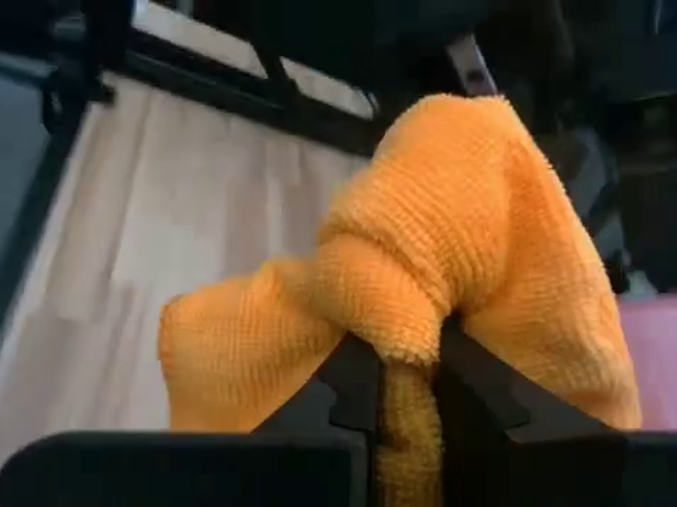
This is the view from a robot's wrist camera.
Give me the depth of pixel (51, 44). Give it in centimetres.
47.9 centimetres
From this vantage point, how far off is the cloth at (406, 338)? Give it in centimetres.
8.4 centimetres
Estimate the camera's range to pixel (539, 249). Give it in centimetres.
9.9 centimetres
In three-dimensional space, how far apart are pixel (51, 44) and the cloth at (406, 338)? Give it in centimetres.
55.3 centimetres
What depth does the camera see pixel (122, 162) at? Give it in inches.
17.4 inches
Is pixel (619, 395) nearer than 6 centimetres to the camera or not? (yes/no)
No
